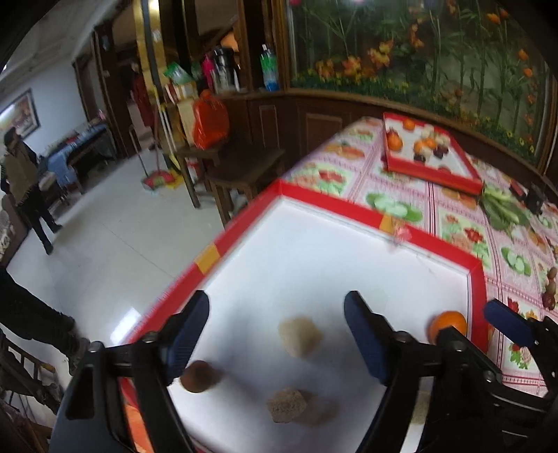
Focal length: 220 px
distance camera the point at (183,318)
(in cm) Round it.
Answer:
roughly 8 centimeters
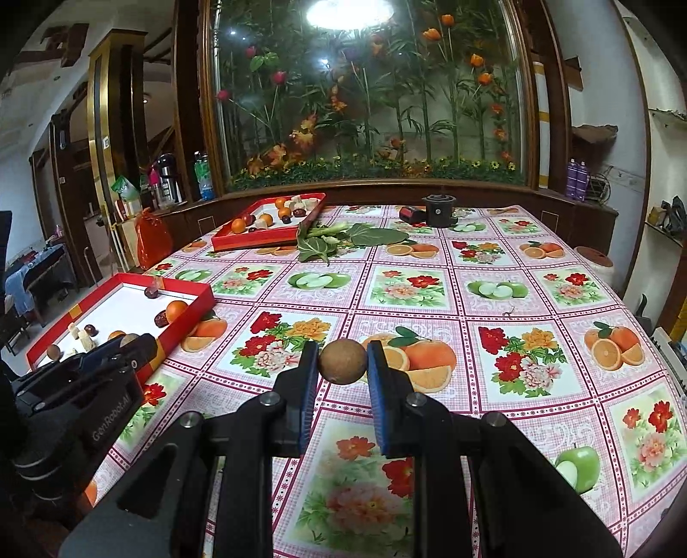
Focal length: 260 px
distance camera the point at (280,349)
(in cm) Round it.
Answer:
roughly 25 centimeters
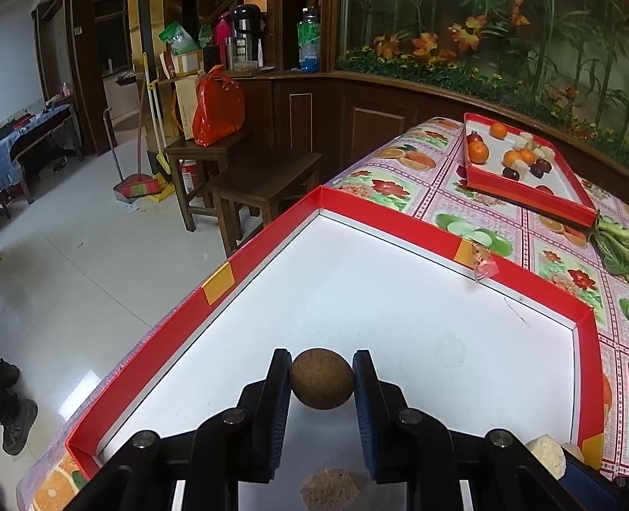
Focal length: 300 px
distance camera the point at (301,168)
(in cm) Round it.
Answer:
roughly 110 centimeters
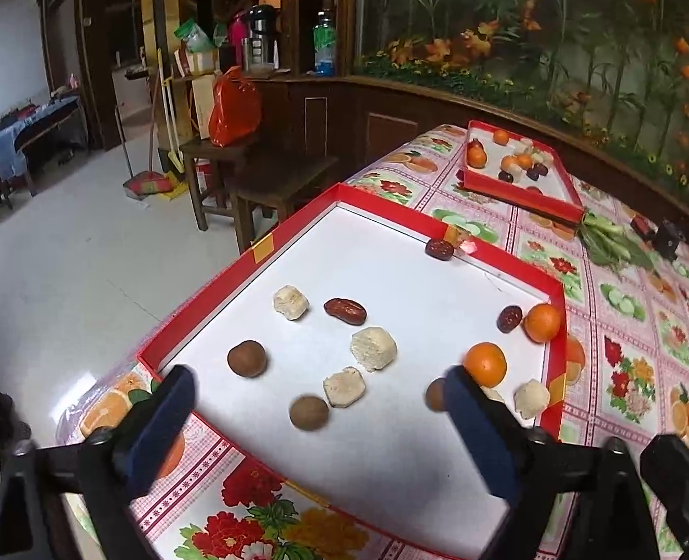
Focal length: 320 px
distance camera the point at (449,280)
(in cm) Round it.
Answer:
roughly 29 centimeters
